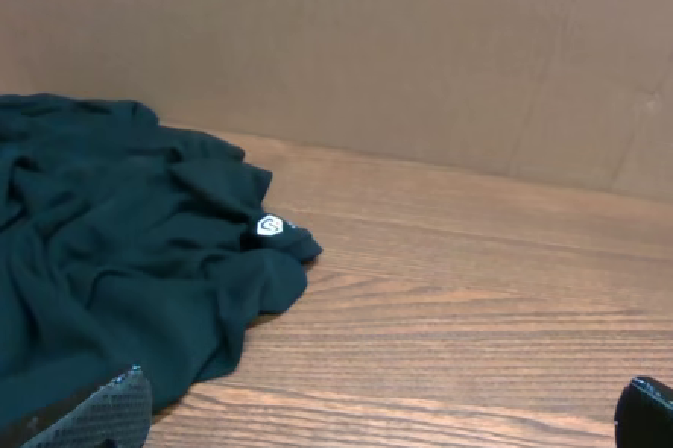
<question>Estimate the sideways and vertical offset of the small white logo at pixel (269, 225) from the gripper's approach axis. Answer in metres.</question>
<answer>Left 0.087 m, then down 0.093 m.</answer>
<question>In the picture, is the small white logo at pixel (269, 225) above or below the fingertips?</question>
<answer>Above.</answer>
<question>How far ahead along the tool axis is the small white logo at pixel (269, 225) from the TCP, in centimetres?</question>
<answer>25.6 cm.</answer>
